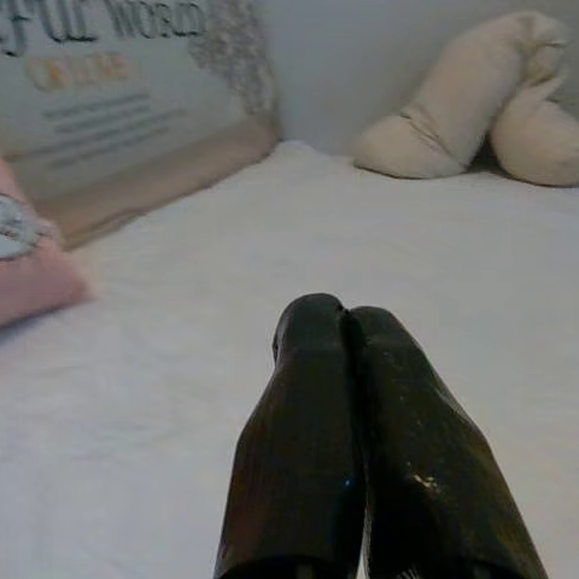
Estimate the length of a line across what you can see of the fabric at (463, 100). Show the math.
True size: about 17.2 cm
Endpoints: (432, 69), (490, 126)
Apparent size = sqrt((490 - 432)^2 + (126 - 69)^2) = 81 px
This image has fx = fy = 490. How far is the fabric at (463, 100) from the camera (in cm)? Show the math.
Distance from the camera = focal length * true size / apparent size = 490 * 17.2 / 81 = 104.0 cm
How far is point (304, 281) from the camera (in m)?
0.565
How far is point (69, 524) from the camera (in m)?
0.281
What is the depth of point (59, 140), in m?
0.647
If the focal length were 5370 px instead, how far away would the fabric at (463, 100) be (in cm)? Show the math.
Distance from the camera = focal length * true size / apparent size = 5370 * 17.2 / 81 = 1140.3 cm
